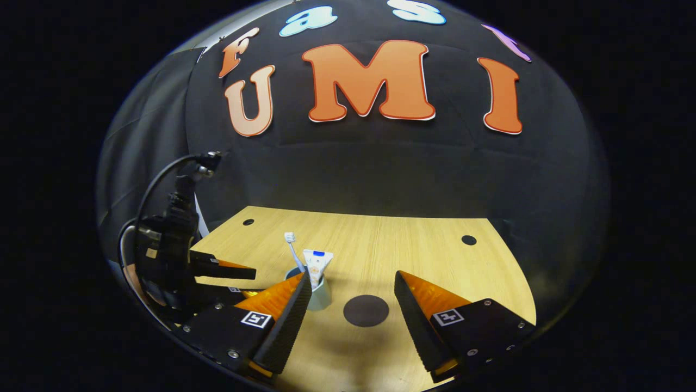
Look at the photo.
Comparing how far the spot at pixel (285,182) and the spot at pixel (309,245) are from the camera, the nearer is the spot at pixel (309,245).
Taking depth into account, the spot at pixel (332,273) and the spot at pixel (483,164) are 21.4 in apart.
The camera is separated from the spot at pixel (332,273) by 14.9 in.
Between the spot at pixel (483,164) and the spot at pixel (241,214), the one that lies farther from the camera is the spot at pixel (241,214).
